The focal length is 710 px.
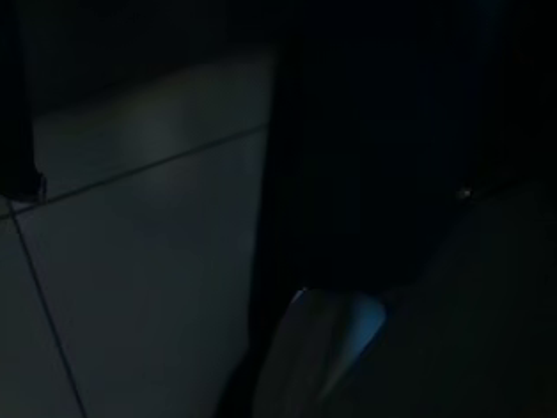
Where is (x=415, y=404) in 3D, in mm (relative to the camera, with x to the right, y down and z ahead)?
(41, 59, 212)

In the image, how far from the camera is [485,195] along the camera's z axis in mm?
143

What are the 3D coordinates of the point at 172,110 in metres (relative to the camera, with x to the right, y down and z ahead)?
(-0.119, -0.109, 0.787)

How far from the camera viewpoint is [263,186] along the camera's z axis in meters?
0.779

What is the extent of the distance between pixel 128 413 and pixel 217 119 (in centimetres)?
33.9

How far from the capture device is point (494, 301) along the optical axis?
0.561ft

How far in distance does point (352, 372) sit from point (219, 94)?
0.577m

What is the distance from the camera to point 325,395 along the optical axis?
291 mm

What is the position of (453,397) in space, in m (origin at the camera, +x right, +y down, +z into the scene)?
(0.047, 0.051, 0.192)

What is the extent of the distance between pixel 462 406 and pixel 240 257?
0.557 m

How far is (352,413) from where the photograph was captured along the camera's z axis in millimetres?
265

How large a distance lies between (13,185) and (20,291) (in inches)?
23.44

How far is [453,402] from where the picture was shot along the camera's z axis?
0.192m

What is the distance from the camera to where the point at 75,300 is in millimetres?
672

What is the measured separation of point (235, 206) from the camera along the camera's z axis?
76.0 cm

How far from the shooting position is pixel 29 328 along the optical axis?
2.128ft

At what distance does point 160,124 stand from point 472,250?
626 mm

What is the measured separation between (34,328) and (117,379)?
9.5 centimetres
